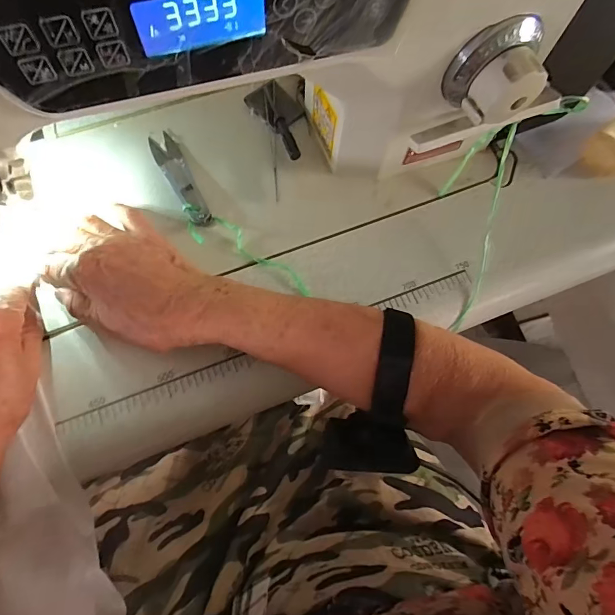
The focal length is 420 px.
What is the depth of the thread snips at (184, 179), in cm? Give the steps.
Edge pixels: (162, 132), (206, 226)
Physical size ~ 8.7 cm
Size in the image = sqrt((206 - 162)**2 + (226 - 132)**2) = 104 px
Depth = focal length * physical size / size in the image = 420 * 8.7 / 104 = 35.1 cm
